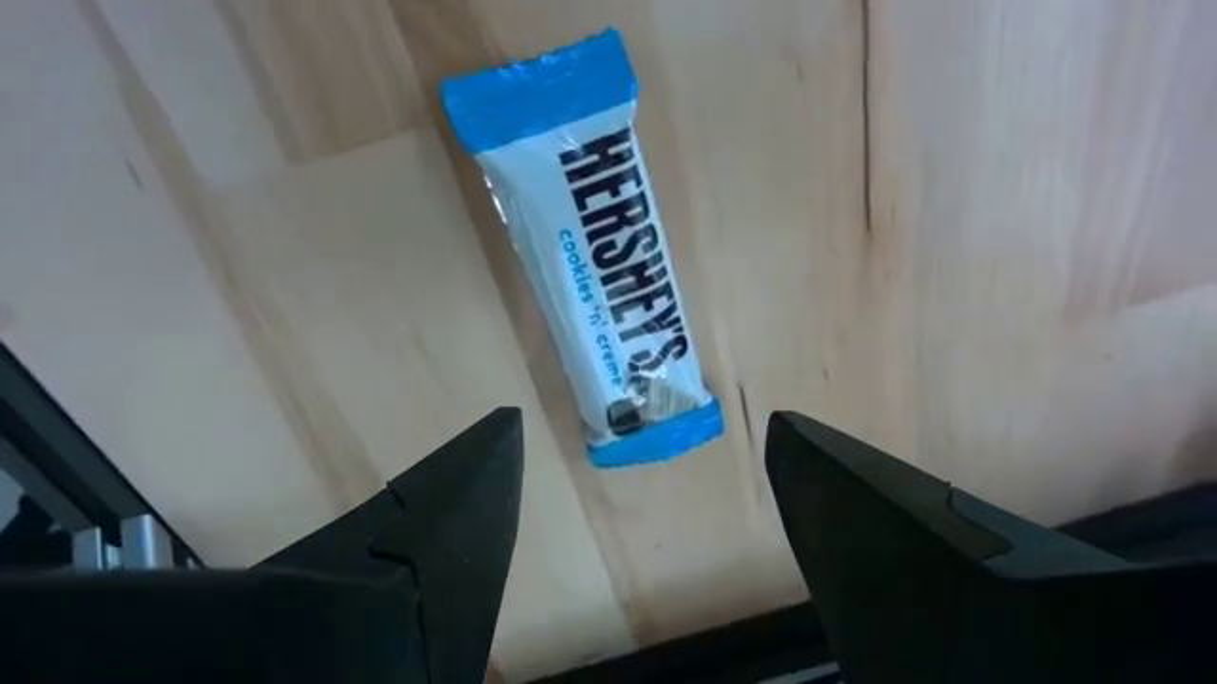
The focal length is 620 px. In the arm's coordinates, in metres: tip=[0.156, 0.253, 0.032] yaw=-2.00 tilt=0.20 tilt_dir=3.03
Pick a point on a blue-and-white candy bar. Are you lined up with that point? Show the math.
Blue-and-white candy bar: pixel (592, 266)
Where the gripper would land: (647, 355)
Error right in the image ~ -0.011 m
Error up in the image ~ 0.021 m
Image right, in the arm's axes = (cos(yaw), sin(yaw)) = (cos(-2.00), sin(-2.00)) = (-0.416, -0.909)
Image up, in the arm's axes = (-sin(yaw), cos(yaw)) = (0.909, -0.416)
Move = error right * image right + error up * image up = -0.011 * (-0.416, -0.909) + 0.021 * (0.909, -0.416) = (0.024, 0.001) m
Target = tip + move = (0.156, 0.253) + (0.024, 0.001) = (0.180, 0.254) m
Length of the move = sqrt(0.024**2 + 0.001**2) = 0.024 m
Lined up (within 0.02 m)? 0.024 >= 0.02, so no
